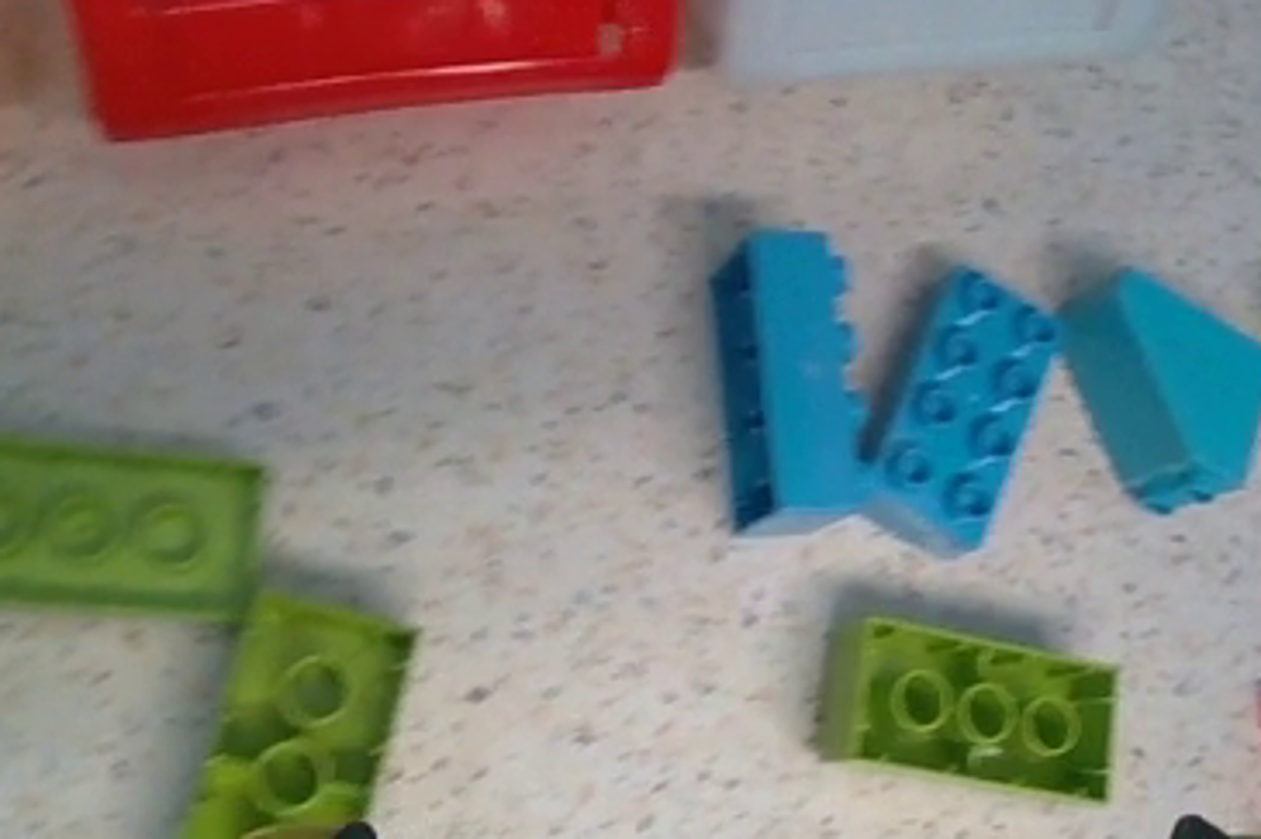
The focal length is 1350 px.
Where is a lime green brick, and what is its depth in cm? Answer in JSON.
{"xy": [319, 678], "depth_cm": 25.5}
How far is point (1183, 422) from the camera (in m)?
0.321
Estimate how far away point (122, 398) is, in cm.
27.3
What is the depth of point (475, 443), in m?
0.295
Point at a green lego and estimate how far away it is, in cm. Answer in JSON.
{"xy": [934, 702], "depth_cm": 29.5}
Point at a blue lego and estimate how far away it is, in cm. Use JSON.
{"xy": [948, 447], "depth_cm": 31.2}
